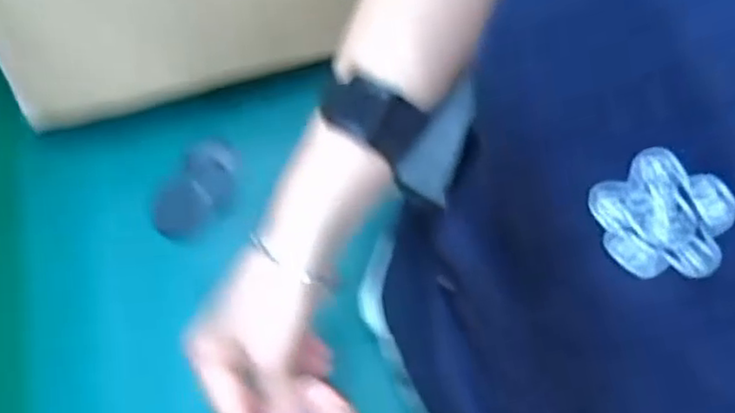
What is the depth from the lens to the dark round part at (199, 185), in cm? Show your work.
Edge pixels: (231, 151), (160, 236)
True span parallel to the image plane ~ 9.8 cm
Span in pixels = sqrt((231 - 160)**2 + (236 - 151)**2) = 111 px
Focal length ~ 670 px
Depth = focal length * true span / span in pixels = 670 * 9.8 / 111 = 59.2 cm
